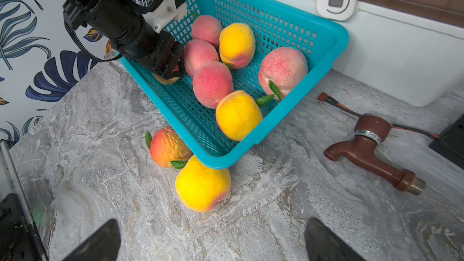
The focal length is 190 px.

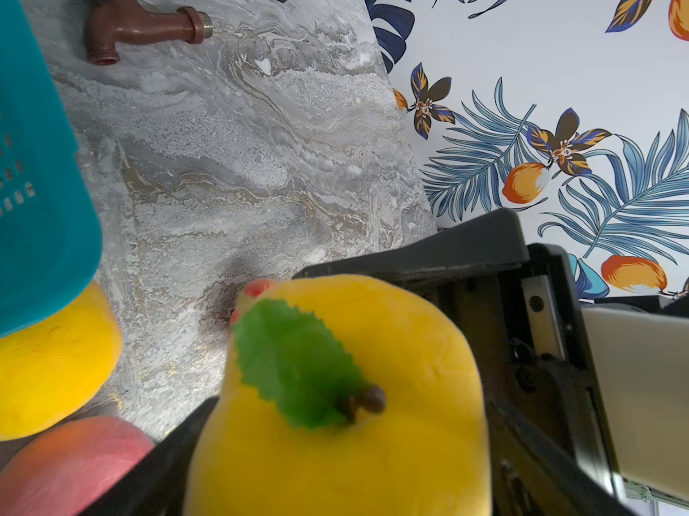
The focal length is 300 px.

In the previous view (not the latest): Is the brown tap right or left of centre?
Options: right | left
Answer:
right
